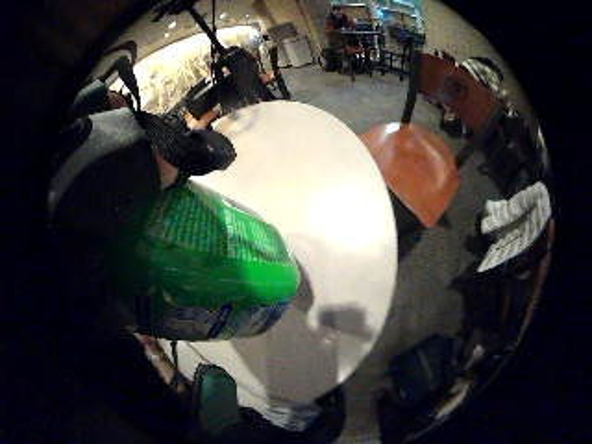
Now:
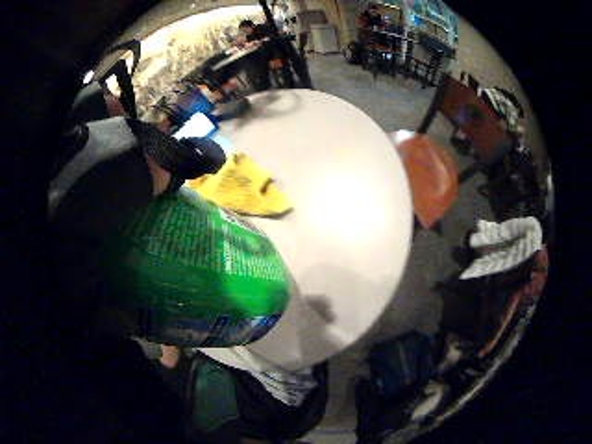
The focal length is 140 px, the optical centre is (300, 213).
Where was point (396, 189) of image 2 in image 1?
[368, 191]
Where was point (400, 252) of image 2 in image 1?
[381, 281]
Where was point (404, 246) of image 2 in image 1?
[387, 272]
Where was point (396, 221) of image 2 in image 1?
[372, 236]
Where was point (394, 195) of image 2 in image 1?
[366, 199]
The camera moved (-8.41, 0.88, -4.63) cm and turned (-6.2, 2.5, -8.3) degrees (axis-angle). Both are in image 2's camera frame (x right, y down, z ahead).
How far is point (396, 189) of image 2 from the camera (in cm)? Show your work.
In image 1: (368, 191)
Lens distortion: too large to triangulate
Depth by eye: about 21.0 cm
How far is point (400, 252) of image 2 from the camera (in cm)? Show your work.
In image 1: (381, 281)
Lens distortion: too large to triangulate
Depth by eye: about 18.0 cm
